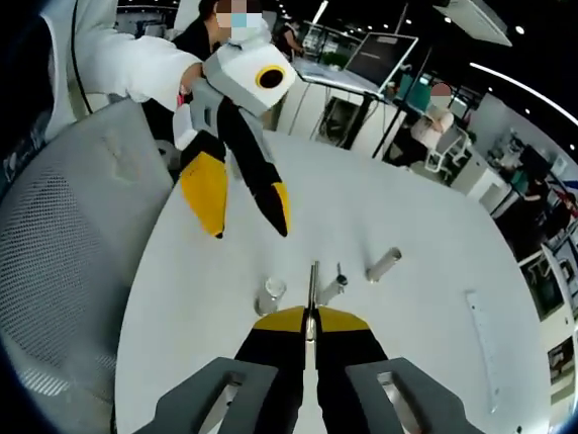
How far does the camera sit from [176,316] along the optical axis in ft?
0.627

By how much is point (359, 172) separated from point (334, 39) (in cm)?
474.7

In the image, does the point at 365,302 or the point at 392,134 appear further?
the point at 392,134

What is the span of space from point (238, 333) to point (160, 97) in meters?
0.275

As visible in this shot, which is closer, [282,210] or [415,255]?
[282,210]

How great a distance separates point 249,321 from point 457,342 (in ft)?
1.129

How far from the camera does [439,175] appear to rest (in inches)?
107.31

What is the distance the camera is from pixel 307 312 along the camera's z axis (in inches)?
4.21

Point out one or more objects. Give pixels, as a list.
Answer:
- held cotter pin (312, 289)

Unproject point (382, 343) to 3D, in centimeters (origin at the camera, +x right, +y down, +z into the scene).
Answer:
(11.8, 16.4, 22.4)

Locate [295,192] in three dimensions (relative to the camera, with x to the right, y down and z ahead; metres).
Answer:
(0.012, -0.043, 0.383)

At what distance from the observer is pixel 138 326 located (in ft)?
0.546

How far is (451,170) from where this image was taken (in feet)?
8.694

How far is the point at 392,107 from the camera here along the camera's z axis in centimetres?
164.4

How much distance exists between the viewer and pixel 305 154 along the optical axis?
1.610 feet

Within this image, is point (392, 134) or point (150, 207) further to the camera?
point (392, 134)

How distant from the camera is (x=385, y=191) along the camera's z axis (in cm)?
47.8

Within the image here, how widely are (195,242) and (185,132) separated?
0.576 feet
